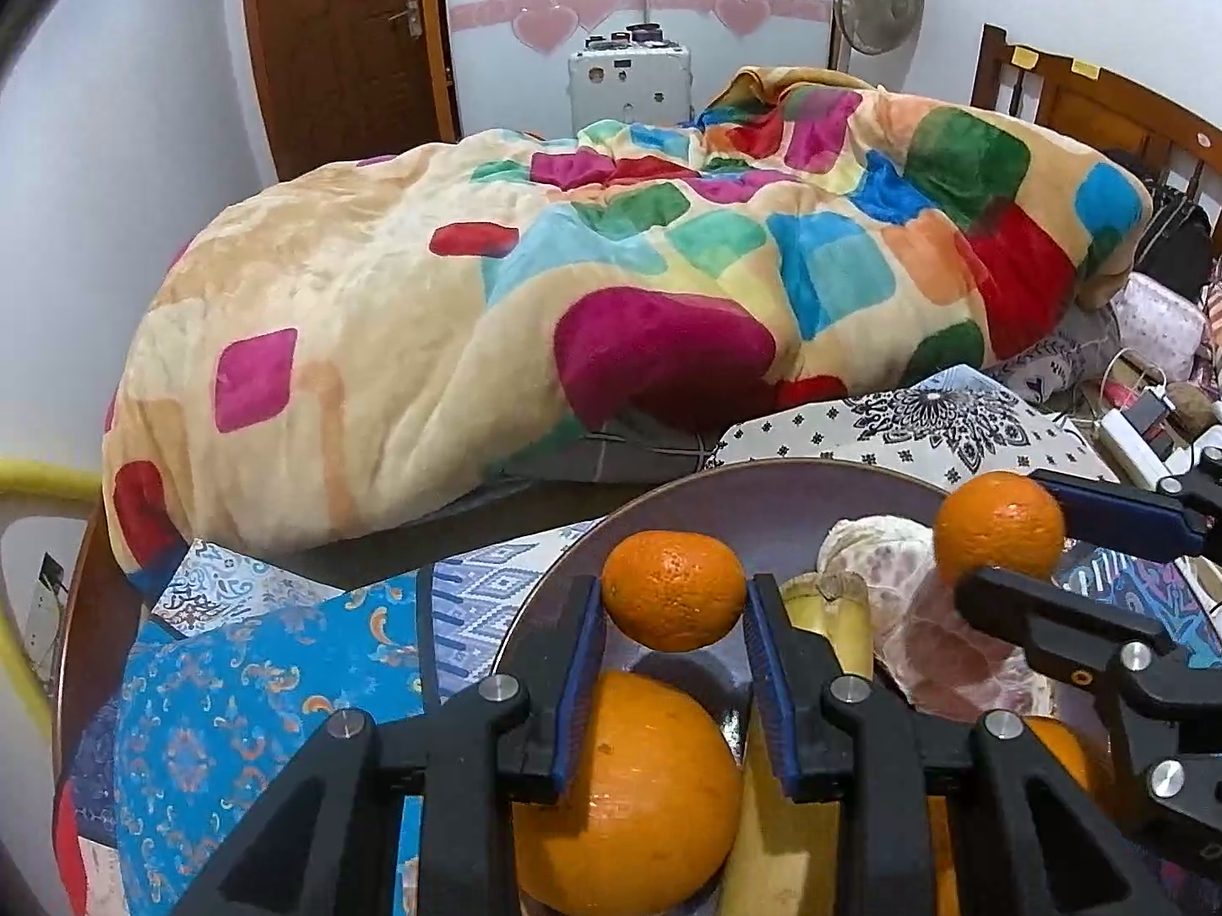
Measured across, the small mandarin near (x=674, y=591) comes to 1.3 in.
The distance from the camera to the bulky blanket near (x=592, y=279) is 12.7 in.
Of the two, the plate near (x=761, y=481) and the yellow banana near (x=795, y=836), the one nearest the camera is the yellow banana.
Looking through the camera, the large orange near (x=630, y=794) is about 3.4 in away.
